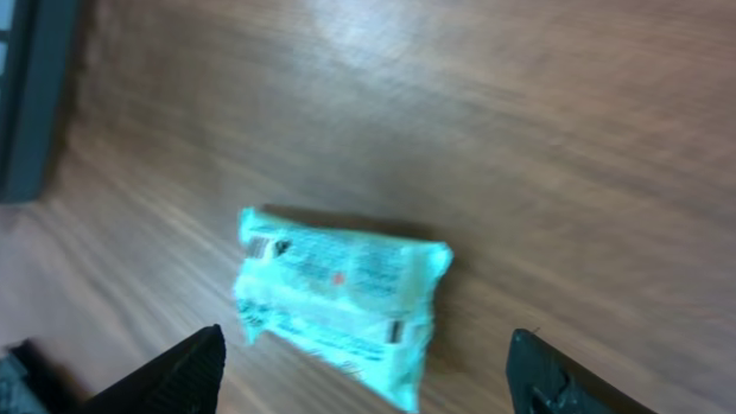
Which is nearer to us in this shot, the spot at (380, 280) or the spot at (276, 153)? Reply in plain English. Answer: Of the spot at (380, 280) and the spot at (276, 153), the one in front from the camera's view is the spot at (380, 280).
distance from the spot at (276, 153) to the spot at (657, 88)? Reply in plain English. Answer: The 3D distance between the spot at (276, 153) and the spot at (657, 88) comes to 7.7 inches.
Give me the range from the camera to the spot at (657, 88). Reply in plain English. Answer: The estimated depth of the spot at (657, 88) from the camera is 6.1 inches.
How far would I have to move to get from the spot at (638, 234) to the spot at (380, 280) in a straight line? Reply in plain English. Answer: The spot at (638, 234) and the spot at (380, 280) are 4.4 inches apart.
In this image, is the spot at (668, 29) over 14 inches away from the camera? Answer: no
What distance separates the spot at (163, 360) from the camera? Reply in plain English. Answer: The camera is separated from the spot at (163, 360) by 2.9 inches.
